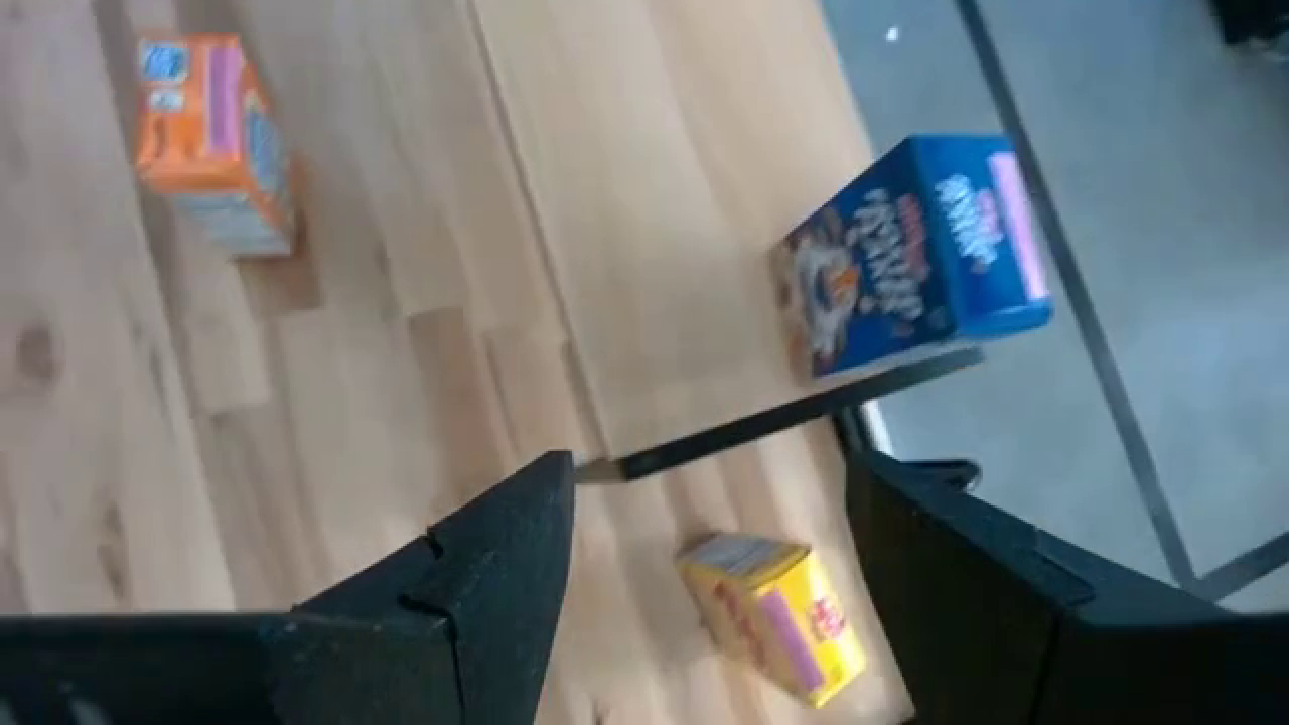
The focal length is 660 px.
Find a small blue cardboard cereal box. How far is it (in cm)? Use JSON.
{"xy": [907, 264], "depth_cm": 23.9}
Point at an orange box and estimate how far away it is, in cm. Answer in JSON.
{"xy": [212, 160], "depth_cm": 30.0}
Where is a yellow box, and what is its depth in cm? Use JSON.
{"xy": [758, 585], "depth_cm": 33.6}
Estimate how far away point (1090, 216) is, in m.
1.80
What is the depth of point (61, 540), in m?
0.36
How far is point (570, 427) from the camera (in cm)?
44.5
